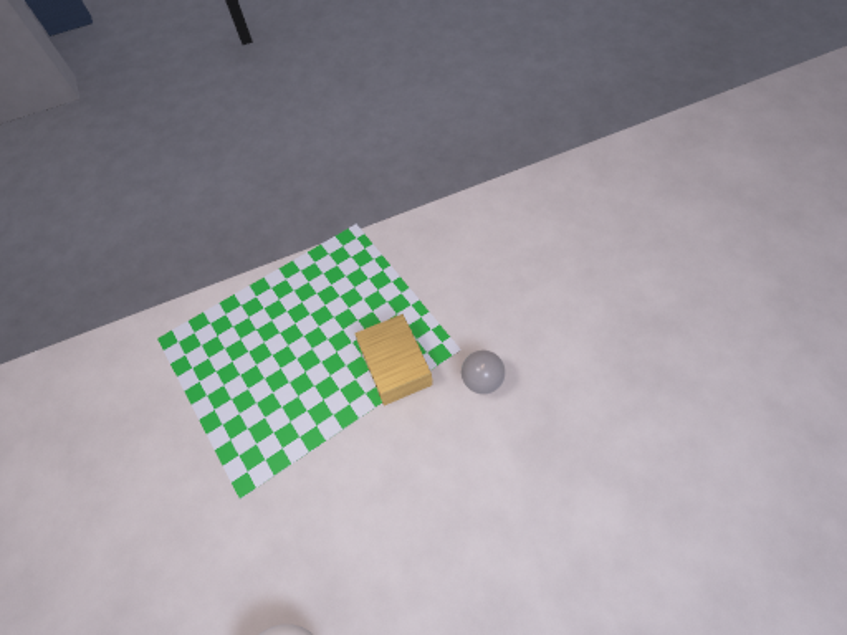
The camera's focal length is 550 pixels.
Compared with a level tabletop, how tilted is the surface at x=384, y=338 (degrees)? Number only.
0

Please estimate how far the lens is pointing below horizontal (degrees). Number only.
61

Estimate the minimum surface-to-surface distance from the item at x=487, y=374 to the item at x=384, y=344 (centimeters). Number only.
2.8

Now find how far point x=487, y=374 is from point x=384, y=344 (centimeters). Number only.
10.5

